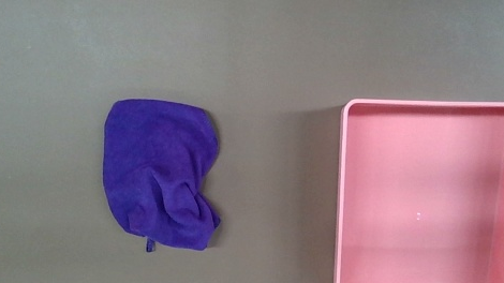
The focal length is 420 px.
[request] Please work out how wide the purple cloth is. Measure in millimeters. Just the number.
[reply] 134
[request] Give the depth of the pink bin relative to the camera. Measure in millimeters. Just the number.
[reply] 563
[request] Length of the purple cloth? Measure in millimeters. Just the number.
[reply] 189
